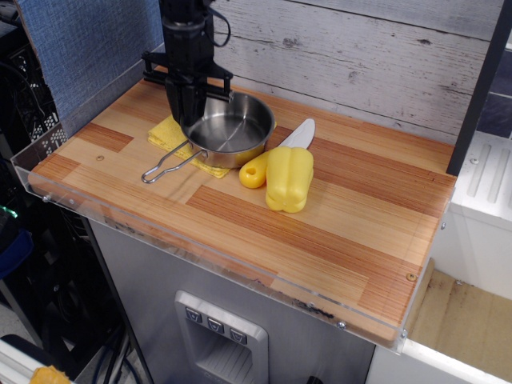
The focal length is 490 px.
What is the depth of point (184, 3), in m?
0.433
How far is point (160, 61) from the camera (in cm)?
48.5
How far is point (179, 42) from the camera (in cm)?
45.7
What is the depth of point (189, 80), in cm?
49.5
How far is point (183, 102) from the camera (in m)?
0.518
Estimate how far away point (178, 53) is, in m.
0.465
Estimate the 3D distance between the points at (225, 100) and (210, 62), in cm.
4.2
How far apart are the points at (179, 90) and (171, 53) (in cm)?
4.4
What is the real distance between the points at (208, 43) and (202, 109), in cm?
7.0
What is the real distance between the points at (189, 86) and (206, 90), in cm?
1.7
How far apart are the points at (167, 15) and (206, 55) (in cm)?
6.0
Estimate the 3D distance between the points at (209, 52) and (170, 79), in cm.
4.9
